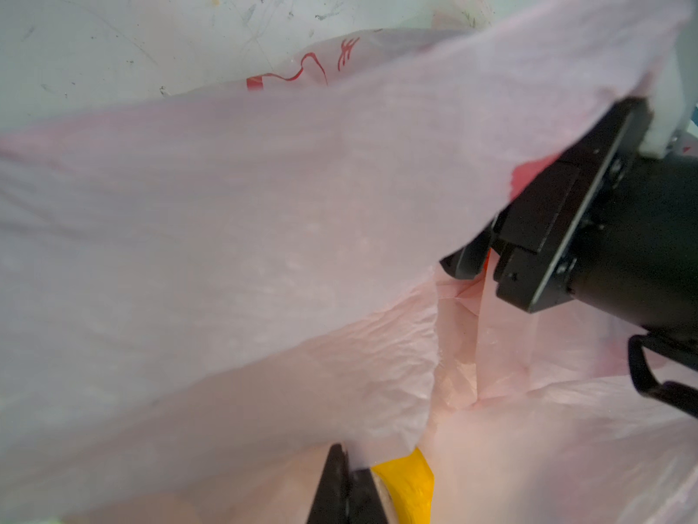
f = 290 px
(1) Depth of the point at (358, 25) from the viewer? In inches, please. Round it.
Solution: The point at (358, 25) sits about 9 in away.
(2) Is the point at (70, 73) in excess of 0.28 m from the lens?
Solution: No.
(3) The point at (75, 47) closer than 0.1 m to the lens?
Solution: No.
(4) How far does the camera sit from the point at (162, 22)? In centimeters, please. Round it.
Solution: Somewhere near 18 cm.
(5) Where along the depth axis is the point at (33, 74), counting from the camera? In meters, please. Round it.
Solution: It's about 0.15 m away.
